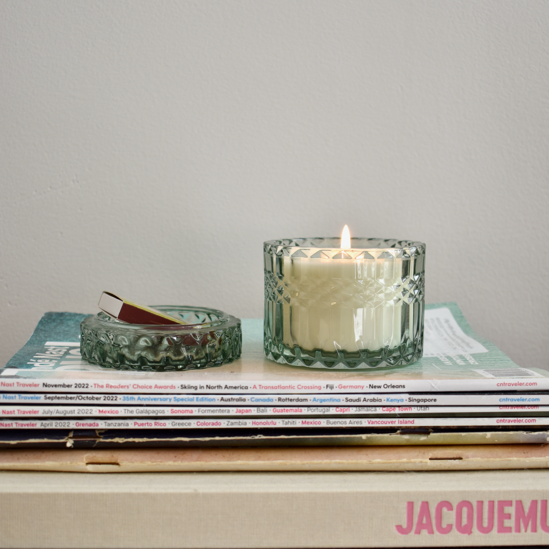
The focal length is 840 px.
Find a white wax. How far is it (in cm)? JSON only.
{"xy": [342, 303], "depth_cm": 43.1}
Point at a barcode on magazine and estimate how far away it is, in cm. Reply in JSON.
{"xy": [508, 372], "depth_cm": 42.6}
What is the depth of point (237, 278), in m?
0.578
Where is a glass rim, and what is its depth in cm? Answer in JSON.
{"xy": [344, 253], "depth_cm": 43.4}
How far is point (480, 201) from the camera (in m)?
0.573
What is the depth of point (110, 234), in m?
0.567
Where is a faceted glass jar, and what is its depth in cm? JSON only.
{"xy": [344, 302], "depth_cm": 43.1}
